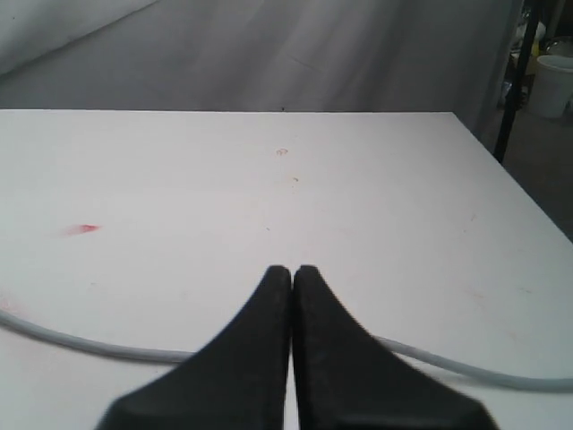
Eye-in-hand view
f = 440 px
dark pole in view: yes
camera proximity point (x=524, y=43) vs point (x=352, y=272): point (x=352, y=272)
